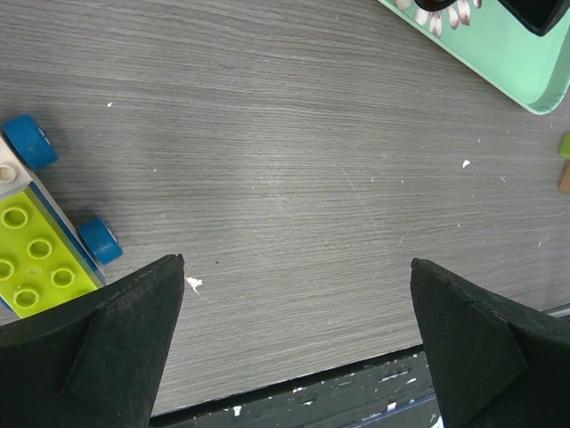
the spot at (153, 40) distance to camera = 0.233 metres
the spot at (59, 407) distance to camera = 0.074 metres
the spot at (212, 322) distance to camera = 0.288 metres
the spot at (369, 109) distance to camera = 0.309 metres
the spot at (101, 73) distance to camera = 0.224 metres
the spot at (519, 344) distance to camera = 0.072 metres
